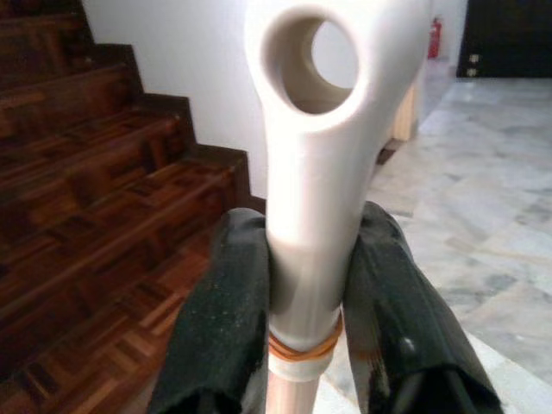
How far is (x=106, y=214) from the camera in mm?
937

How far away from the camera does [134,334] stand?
80.0 centimetres

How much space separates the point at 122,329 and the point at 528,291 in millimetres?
1066

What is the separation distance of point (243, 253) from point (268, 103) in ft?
0.099

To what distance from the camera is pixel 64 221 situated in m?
0.921

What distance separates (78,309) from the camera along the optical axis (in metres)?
0.815

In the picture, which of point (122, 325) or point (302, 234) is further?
point (122, 325)

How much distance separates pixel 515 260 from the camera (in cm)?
107.7

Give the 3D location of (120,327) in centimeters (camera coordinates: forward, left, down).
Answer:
(81.4, 36.4, 28.4)

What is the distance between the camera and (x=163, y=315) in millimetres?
826

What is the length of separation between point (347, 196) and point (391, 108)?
0.058ft

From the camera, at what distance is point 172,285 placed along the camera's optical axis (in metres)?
0.889

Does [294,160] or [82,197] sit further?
[82,197]

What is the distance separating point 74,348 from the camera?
31.14 inches

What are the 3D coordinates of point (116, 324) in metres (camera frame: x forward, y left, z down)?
(0.819, 0.376, 0.280)

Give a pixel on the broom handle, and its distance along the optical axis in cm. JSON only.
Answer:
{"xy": [315, 164], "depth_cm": 6.3}
